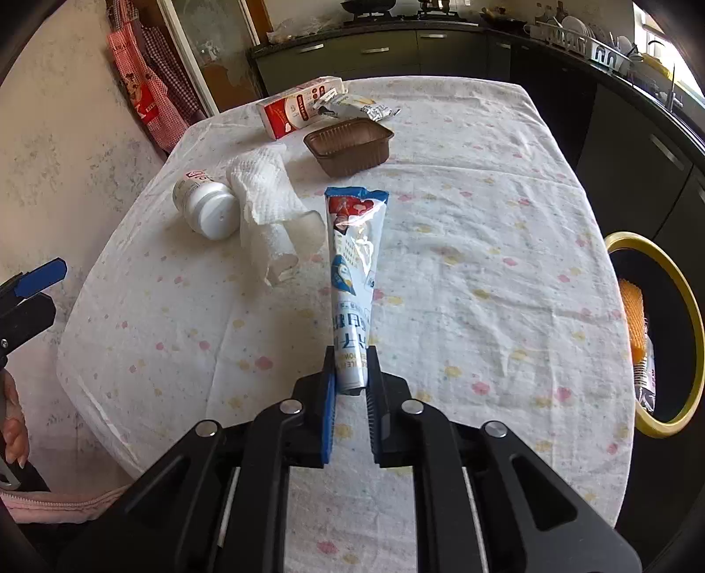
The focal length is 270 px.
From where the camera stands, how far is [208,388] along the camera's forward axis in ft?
0.464

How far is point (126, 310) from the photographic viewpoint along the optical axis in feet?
0.642

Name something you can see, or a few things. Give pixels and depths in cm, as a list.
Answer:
- tablecloth (485, 265): 15.0 cm
- blue-and-white snack wrapper (355, 273): 11.8 cm

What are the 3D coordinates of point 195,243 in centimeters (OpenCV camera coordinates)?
(-14.1, -4.1, 21.8)

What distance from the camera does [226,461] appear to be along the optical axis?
0.199 feet

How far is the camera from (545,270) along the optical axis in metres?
0.139

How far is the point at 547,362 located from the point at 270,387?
151 millimetres

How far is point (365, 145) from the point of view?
7.59 inches

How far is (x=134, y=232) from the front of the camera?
27.1cm

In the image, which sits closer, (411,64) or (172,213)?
(172,213)

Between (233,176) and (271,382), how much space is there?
0.164 m

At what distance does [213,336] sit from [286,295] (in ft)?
0.188

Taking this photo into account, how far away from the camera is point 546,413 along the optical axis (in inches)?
3.88

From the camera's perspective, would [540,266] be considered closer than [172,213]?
Yes

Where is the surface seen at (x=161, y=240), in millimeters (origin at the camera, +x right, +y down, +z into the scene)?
(-202, -52, 238)

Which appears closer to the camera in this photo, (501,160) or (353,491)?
(353,491)

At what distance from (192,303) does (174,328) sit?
24 mm

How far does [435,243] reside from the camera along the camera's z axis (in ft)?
0.531
